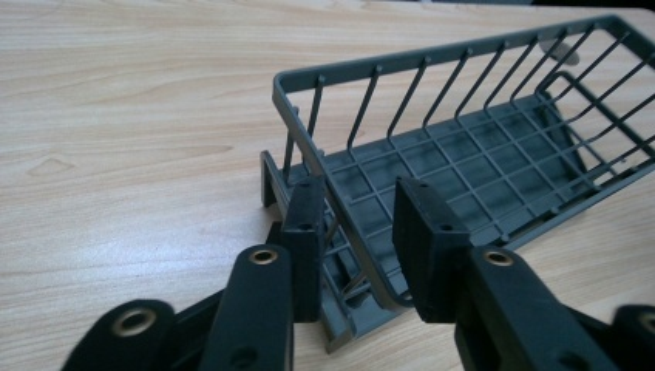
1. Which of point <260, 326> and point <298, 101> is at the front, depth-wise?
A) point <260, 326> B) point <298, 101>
A) point <260, 326>
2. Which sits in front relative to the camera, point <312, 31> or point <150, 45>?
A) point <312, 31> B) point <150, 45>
B) point <150, 45>
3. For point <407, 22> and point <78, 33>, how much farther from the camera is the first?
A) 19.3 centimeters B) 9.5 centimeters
B) 9.5 centimeters
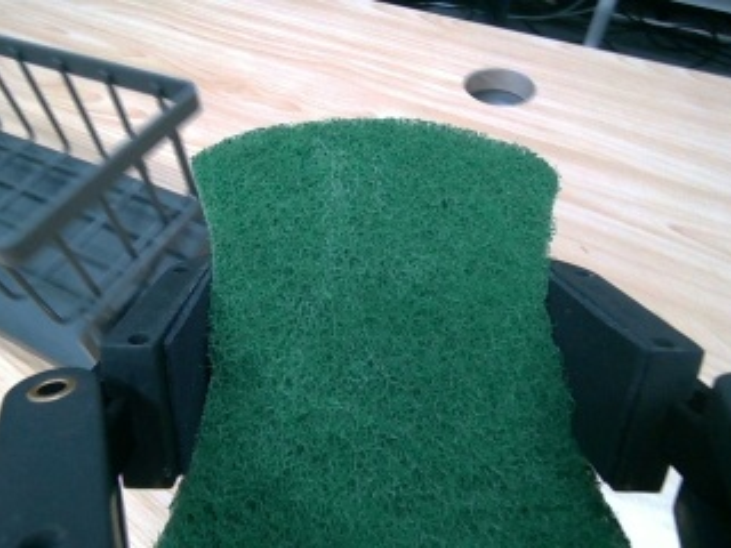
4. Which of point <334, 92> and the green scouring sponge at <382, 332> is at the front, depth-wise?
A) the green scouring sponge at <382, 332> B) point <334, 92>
A) the green scouring sponge at <382, 332>
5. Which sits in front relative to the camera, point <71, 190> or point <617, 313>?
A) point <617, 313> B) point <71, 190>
A) point <617, 313>
